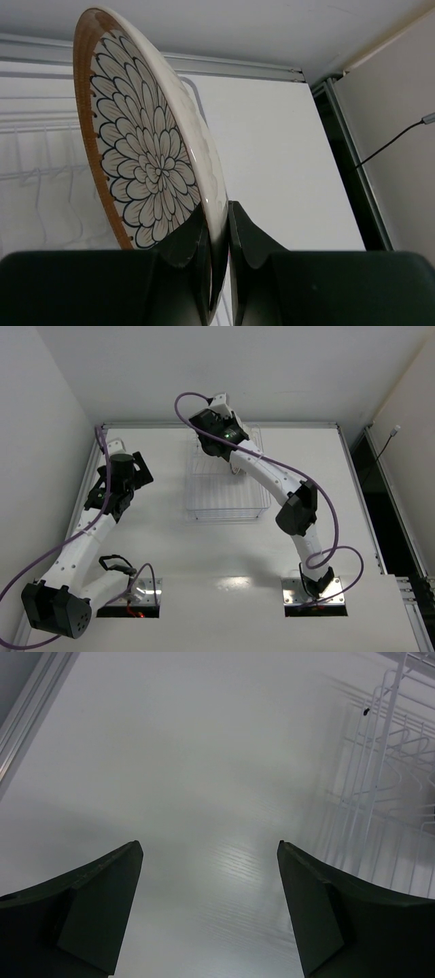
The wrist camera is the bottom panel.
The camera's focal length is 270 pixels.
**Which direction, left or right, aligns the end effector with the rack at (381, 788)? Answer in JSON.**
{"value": "right"}

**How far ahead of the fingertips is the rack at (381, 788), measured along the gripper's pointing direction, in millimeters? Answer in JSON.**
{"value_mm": 215}

